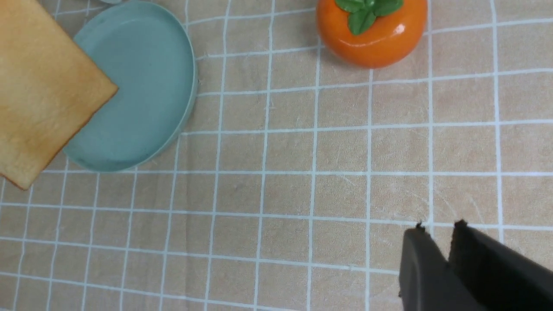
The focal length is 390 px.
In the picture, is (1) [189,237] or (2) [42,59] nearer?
(2) [42,59]

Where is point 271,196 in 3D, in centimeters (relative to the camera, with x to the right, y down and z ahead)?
(-1.2, 3.2, 36.6)

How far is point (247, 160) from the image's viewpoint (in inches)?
14.97

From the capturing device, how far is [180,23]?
406 mm

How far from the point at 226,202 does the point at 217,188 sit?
0.02 m

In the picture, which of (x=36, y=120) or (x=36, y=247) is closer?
(x=36, y=120)

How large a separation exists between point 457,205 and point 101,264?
0.35 meters

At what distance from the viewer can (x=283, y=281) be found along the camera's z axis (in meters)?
0.35

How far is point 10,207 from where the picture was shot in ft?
1.53

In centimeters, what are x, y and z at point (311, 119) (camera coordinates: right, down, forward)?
(2.5, -4.0, 36.5)

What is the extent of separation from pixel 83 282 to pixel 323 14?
1.182 ft

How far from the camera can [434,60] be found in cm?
33.5

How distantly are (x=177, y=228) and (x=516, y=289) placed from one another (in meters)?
0.35

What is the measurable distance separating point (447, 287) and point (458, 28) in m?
0.30

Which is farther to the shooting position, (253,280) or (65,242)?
(65,242)

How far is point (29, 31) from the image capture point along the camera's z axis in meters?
0.28

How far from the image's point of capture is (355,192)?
13.37 inches

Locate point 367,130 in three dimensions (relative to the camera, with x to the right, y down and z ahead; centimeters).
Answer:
(7.2, -2.8, 34.5)

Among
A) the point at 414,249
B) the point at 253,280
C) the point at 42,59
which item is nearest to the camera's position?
the point at 414,249

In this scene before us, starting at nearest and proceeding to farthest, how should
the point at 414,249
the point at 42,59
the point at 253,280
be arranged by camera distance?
the point at 414,249
the point at 42,59
the point at 253,280

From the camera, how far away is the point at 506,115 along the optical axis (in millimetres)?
309

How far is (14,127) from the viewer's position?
28.4 centimetres

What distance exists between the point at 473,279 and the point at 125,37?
0.45 metres
